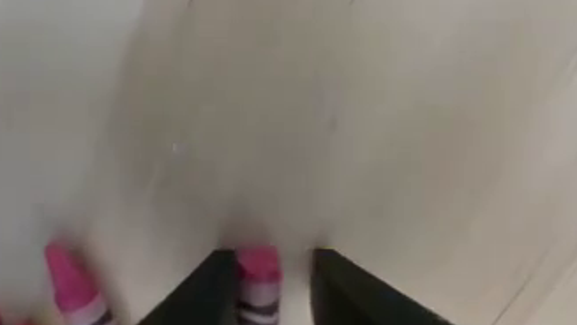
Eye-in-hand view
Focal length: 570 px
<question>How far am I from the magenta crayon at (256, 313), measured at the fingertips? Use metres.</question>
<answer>0.010 m</answer>
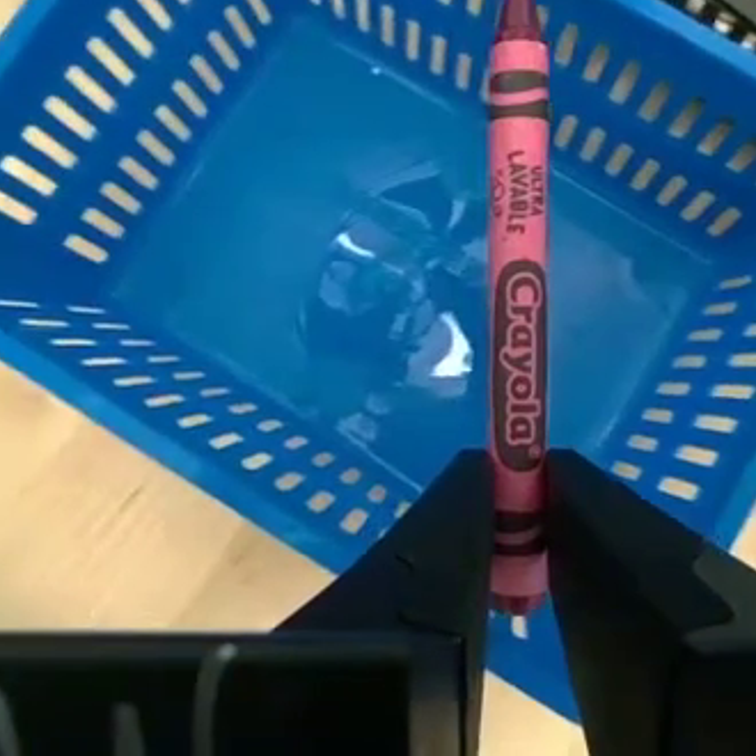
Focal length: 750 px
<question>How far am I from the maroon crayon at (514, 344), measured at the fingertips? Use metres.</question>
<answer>0.021 m</answer>
